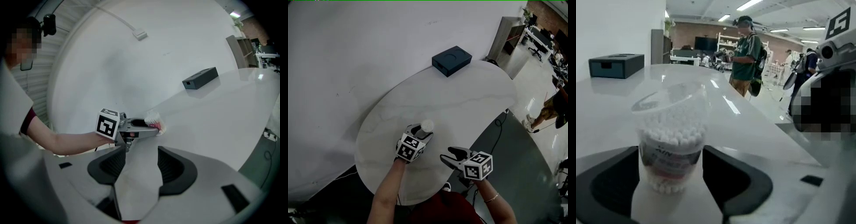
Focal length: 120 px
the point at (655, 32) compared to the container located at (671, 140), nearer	the container located at (671, 140)
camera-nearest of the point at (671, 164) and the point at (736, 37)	the point at (671, 164)
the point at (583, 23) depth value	15.5 centimeters
